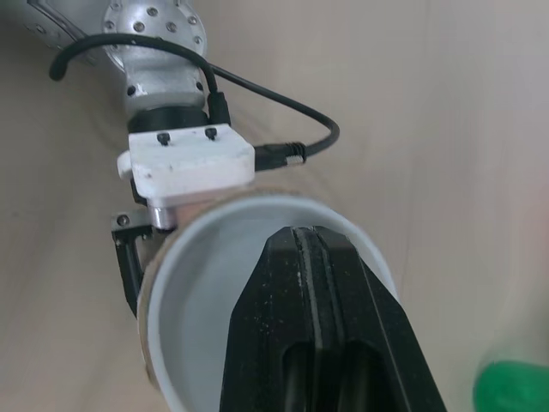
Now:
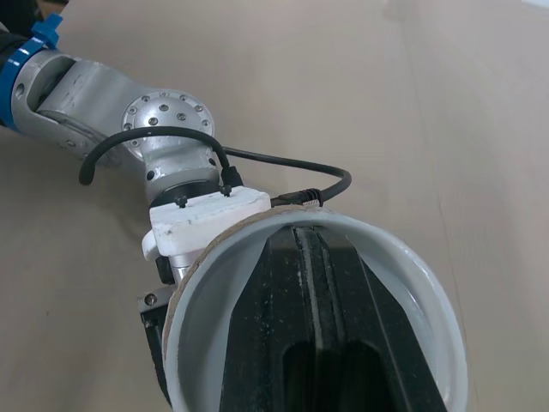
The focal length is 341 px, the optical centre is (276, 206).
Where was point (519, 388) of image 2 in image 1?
[420, 318]
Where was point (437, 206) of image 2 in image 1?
[398, 158]
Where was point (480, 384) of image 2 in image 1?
hidden
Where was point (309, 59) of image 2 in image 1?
out of view
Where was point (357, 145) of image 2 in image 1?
[339, 82]
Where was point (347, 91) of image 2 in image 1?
[342, 18]
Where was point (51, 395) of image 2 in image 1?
[13, 285]
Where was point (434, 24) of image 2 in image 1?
out of view
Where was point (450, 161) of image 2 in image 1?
[422, 116]
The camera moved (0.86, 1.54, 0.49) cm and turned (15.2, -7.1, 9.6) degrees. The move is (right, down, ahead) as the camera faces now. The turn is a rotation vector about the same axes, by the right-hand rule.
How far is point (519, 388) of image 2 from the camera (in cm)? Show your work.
Match in image 1: (420, 318)
Lens distortion: small
Corrected for the turn = (420, 318) rotated by (-15.2, 7.1, -9.6) degrees = (526, 407)
Parallax in y = 407 - 388 = 19 px
Pixels from centre = 407 - 206 = 201 px
Depth = (focal length × move down - pixels from centre × move ahead) / parallax = (341 × 1.54 - 201 × 0.49) / 19 = (525.14 - 98.49) / 19 = 426.65 / 19 = 22.5 cm
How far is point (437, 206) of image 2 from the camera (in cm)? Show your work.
Match in image 1: (398, 158)
Lens distortion: small
Corrected for the turn = (398, 158) rotated by (-15.2, 7.1, -9.6) degrees = (444, 224)
Parallax in y = 224 - 206 = 18 px
Pixels from centre = 224 - 206 = 18 px
Depth = (focal length × move down - pixels from centre × move ahead) / parallax = (341 × 1.54 - 18 × 0.49) / 18 = (525.14 - 8.82) / 18 = 516.32 / 18 = 28.7 cm
